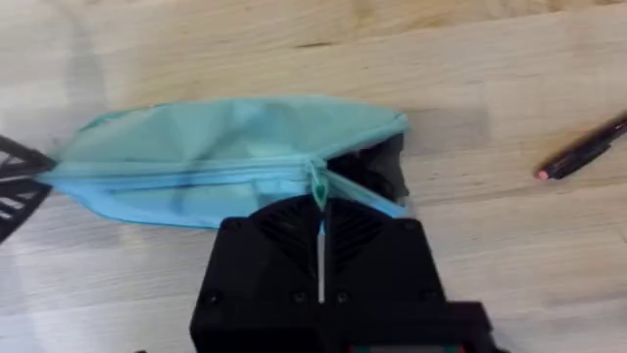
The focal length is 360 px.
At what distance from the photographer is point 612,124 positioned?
10.92 inches

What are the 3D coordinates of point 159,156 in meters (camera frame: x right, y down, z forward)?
(-0.091, -0.008, 0.206)

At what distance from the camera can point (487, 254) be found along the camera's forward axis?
0.283 metres

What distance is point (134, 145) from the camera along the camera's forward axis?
0.206m

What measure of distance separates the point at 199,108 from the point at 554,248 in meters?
0.285

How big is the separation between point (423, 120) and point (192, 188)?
17.8cm

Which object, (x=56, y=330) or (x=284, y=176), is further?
(x=56, y=330)

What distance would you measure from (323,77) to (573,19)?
0.199 m

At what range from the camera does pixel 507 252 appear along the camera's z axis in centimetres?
28.3

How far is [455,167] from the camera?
0.922 ft

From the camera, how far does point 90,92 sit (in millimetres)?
279

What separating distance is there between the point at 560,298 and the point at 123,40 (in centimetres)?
39.9

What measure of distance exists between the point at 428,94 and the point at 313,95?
0.090 m

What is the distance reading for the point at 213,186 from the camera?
208 millimetres

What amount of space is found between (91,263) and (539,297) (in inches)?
14.04

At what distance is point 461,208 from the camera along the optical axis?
282mm

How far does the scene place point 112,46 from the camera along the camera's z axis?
0.278 meters

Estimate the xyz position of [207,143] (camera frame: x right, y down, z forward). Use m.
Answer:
(-0.064, -0.016, 0.209)

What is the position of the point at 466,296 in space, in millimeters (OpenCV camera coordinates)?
(119, 100, 285)

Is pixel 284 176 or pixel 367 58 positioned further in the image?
pixel 367 58
